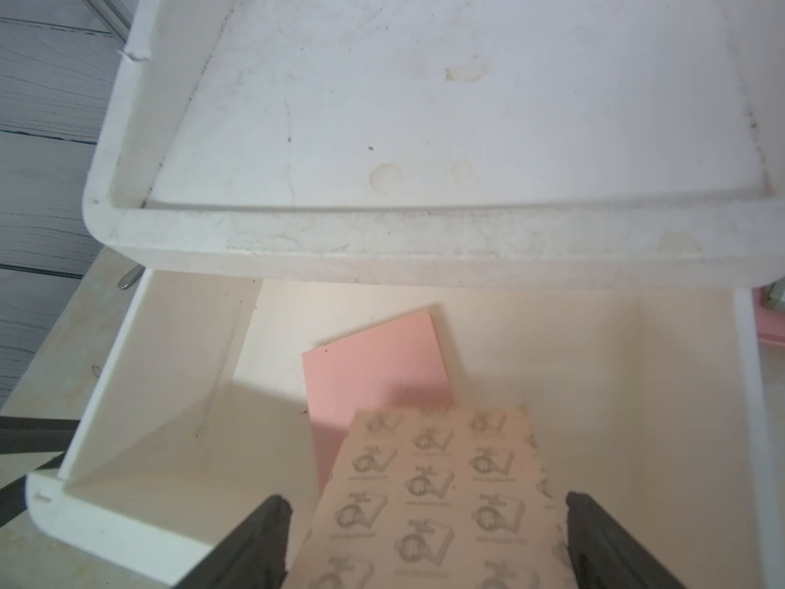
The side offset from the fingertips to the drawer at (424,245) works out to 0.3 centimeters to the left.
To point right at the drawer at (424,245), the image-frame shift for the gripper is up.
Depth-wise, along the approach, the drawer at (424,245) lies in front of the fingers by 3.8 centimeters.
